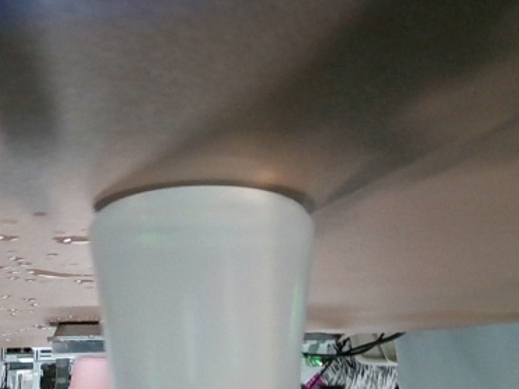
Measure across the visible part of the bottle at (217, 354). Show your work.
True size: about 5.7 cm
Edges: (106, 354), (300, 354)
Apparent size = 300 - 106 = 194 px
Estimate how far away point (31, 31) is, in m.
0.076
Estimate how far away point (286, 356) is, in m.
0.154
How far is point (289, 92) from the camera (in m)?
0.097
